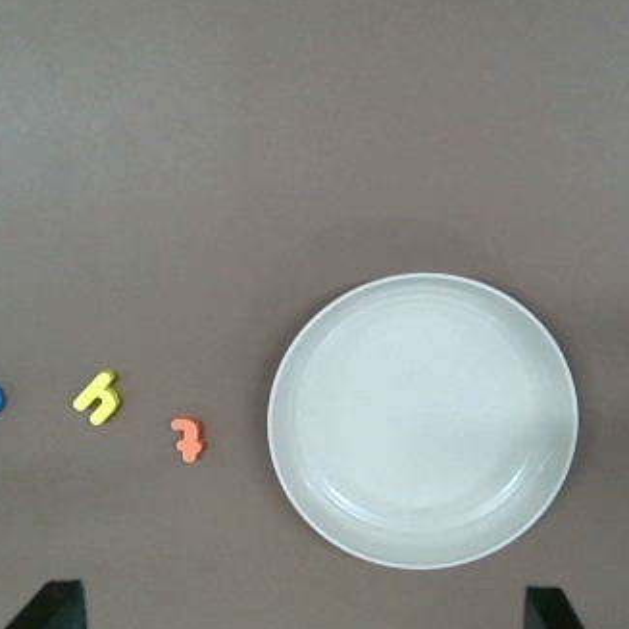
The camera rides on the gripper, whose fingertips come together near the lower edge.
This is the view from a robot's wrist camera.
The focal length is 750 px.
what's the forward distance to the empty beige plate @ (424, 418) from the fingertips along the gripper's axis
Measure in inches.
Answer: The empty beige plate @ (424, 418) is 12.9 inches ahead.
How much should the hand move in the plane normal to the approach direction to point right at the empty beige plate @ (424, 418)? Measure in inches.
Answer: In the gripper's frame, pointing the fingers straight at the empty beige plate @ (424, 418) calls for a shift of 2.2 inches right and 1.4 inches down.
